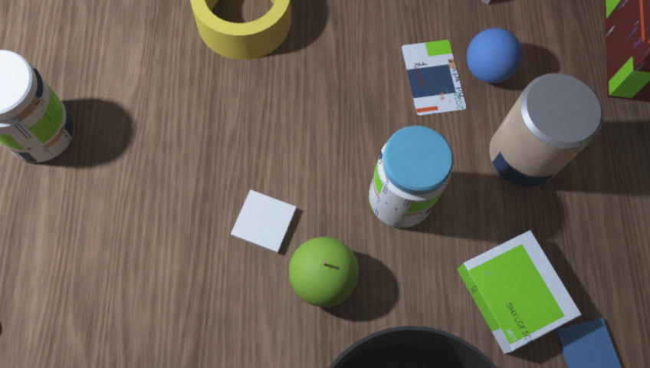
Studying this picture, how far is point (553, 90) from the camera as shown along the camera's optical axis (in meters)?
0.573

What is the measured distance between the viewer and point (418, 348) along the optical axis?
597mm

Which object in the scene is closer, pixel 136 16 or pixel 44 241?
pixel 44 241

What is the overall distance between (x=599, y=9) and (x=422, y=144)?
340mm

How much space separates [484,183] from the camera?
65.9cm

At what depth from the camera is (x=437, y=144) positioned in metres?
0.549

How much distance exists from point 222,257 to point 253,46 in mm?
223

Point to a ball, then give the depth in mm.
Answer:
(494, 55), 650 mm

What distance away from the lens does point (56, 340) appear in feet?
1.946

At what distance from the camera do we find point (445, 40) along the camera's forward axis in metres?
0.714

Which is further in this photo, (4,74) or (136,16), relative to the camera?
(136,16)

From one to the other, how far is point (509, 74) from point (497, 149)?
8.4cm

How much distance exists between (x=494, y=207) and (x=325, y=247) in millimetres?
190

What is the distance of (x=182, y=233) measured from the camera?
63.1cm

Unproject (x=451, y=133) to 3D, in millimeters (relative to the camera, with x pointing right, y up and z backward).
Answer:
(132, 53, -676)

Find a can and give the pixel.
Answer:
(546, 129)

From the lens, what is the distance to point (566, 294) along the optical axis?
59.3 cm

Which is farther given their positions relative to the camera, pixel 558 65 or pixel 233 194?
pixel 558 65

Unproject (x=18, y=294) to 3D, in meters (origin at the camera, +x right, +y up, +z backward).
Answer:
(-0.289, -0.104, -0.606)
